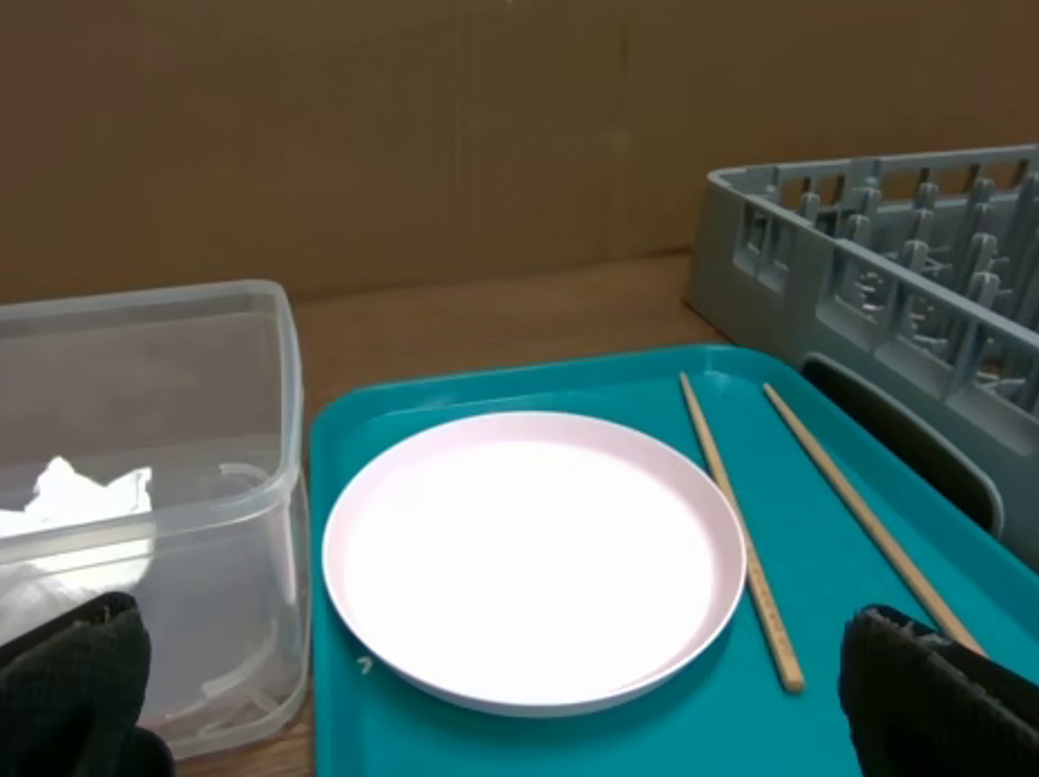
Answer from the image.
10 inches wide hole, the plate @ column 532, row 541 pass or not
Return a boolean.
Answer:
True
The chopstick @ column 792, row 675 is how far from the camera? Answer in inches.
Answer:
11.0 inches.
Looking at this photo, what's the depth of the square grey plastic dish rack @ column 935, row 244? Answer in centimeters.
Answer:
61.4 centimeters.
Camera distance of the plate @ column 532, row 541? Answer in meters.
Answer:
0.344 meters.
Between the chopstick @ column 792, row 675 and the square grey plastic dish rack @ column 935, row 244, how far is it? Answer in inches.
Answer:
19.0 inches.
